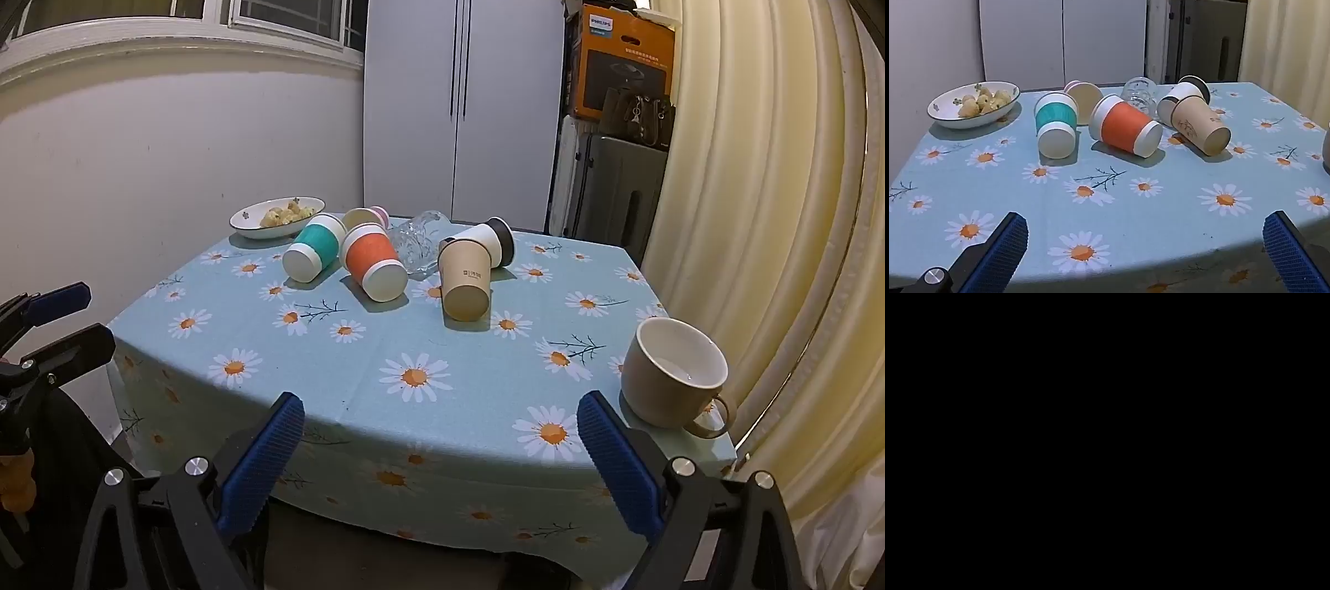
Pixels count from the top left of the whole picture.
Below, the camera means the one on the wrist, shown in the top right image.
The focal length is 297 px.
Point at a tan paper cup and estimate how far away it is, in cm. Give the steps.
Position in the image: (1201, 125)
Edges: (1179, 101), (1220, 151)
Size in the image = √((1220 - 1179)² + (151 - 101)²) = 65 px
Actual size ≈ 10.4 cm
Depth = focal length · actual size / size in the image = 297 · 10.4 / 65 = 47.5 cm
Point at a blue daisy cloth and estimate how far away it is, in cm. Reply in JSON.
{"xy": [1145, 210], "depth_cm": 33.2}
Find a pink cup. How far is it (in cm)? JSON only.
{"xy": [1082, 94], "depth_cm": 49.6}
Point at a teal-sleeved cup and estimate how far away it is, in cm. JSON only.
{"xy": [1053, 125], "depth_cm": 39.4}
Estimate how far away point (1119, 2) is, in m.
1.617
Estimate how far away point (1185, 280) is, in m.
0.287
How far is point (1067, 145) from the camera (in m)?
0.407
